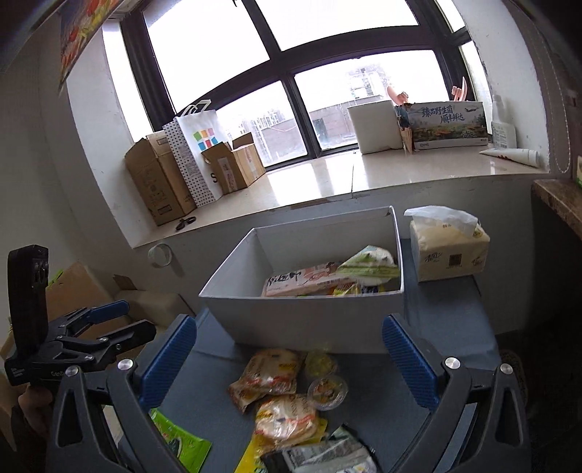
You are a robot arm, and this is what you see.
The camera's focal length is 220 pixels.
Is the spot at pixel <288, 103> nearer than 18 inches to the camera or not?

No

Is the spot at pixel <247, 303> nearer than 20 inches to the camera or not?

Yes

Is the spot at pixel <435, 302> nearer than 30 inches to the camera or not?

Yes

